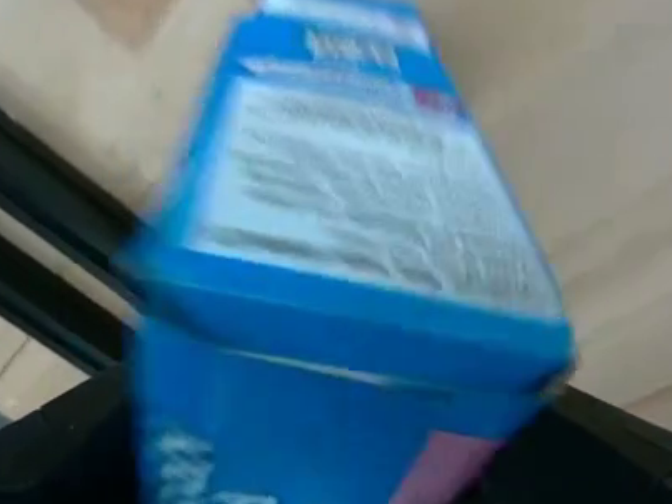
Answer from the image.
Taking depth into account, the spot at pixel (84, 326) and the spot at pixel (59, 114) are 9 centimeters apart.
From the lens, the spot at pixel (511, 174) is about 17 centimeters away.
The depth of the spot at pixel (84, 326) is 22 centimeters.
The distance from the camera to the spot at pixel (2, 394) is 28 centimeters.
